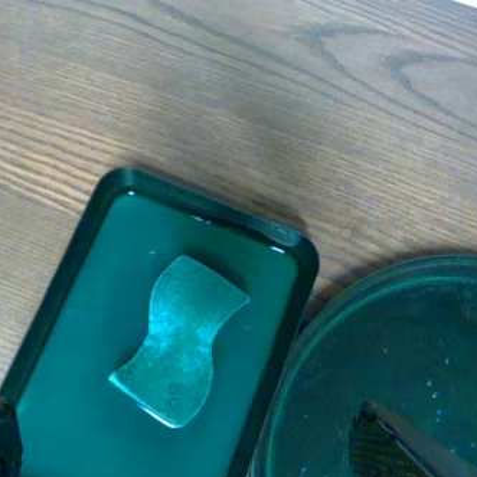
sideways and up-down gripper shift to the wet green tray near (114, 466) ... 0.05 metres to the left; 0.23 metres down
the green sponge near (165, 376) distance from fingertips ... 0.27 metres
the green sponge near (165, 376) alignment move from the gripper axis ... 0.02 metres to the left; 0.17 metres down
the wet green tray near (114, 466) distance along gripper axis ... 0.18 metres
